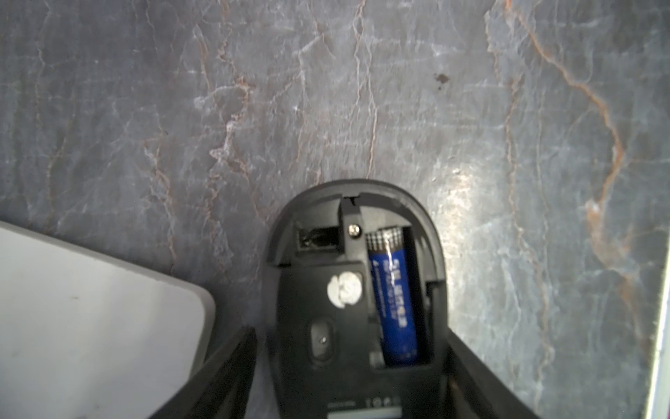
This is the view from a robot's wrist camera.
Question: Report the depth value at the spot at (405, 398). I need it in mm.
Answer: about 73 mm

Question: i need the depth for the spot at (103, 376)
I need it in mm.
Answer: about 91 mm

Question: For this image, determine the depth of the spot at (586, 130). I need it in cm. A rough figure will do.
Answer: about 10 cm

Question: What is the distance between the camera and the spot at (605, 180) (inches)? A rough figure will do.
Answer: about 4 in

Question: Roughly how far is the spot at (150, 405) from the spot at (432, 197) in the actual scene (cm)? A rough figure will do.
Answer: about 14 cm

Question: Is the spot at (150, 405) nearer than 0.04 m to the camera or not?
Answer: no

